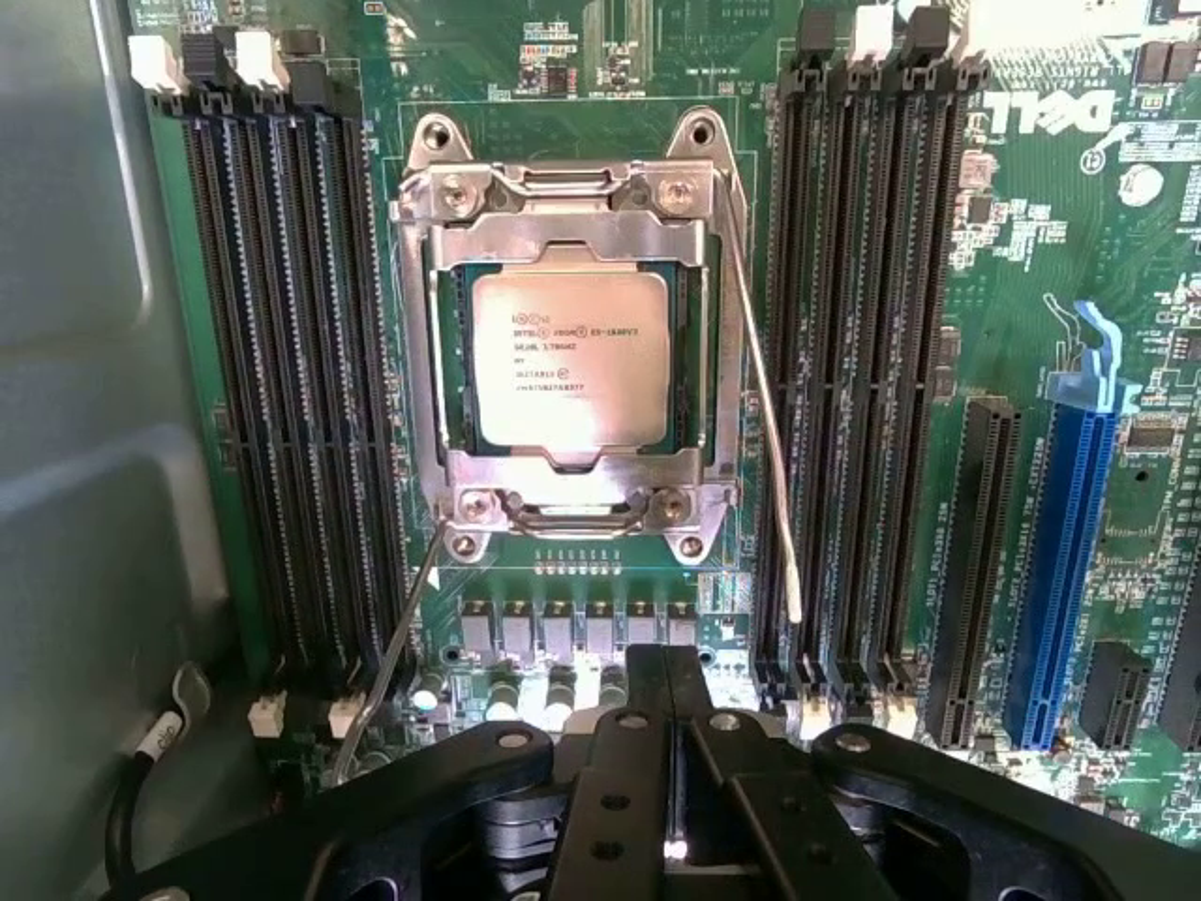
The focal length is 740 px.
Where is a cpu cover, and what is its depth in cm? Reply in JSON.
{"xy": [423, 320], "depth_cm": 16.4}
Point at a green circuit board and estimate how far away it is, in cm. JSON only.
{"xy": [1108, 282], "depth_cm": 16.0}
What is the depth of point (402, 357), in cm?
17.0
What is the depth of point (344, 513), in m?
0.179
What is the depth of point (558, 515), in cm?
17.5
